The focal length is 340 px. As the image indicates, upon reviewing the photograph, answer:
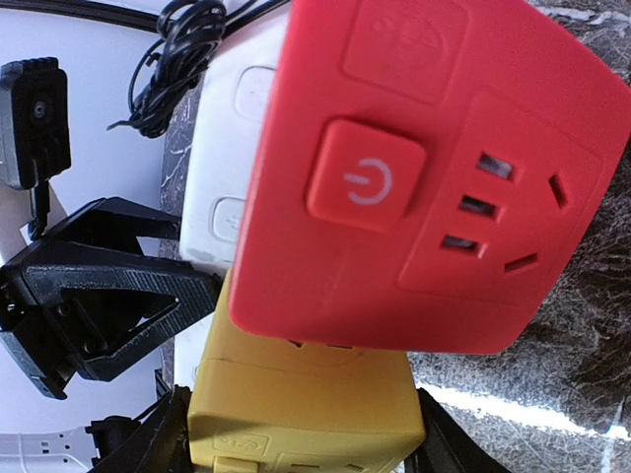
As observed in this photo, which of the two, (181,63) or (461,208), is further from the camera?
(181,63)

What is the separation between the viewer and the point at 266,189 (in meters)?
0.044

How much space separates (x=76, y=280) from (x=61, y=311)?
0.073 feet

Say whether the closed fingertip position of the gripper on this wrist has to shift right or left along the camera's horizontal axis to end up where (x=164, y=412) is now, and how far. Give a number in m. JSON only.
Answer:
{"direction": "left", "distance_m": 0.037}

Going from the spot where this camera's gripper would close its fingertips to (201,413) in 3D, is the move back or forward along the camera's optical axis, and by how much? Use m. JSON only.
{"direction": "back", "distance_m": 0.030}

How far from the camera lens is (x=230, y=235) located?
10.9cm

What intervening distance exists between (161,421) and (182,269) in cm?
5.5

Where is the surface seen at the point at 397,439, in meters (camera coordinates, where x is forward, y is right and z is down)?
(0.069, 0.022, 0.048)

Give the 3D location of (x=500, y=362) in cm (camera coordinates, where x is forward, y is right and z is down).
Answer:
(12.4, 8.5, 5.4)

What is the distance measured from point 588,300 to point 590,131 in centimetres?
9.4

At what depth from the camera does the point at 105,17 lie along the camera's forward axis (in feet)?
1.661

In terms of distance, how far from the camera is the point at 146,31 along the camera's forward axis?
0.577 m

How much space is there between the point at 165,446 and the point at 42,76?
0.476 ft

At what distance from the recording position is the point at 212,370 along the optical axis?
0.073 metres

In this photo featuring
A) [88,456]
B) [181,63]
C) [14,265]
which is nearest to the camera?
[181,63]

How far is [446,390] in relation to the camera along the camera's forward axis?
143 mm

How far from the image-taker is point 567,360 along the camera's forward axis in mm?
100

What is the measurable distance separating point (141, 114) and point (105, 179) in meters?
0.551

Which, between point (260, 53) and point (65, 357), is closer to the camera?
point (260, 53)

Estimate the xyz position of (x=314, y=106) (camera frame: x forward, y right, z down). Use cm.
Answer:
(3.9, 0.1, -1.6)

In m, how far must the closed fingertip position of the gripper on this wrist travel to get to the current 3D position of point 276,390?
0.029

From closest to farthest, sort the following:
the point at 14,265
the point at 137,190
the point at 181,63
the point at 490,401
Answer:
the point at 181,63, the point at 14,265, the point at 490,401, the point at 137,190

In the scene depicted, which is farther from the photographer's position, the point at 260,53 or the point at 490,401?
the point at 490,401

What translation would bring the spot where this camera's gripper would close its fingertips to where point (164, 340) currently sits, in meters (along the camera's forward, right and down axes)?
(0.030, -0.057, -0.011)

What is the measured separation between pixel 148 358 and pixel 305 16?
26.88 inches

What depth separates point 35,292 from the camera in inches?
4.09

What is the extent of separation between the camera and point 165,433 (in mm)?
68
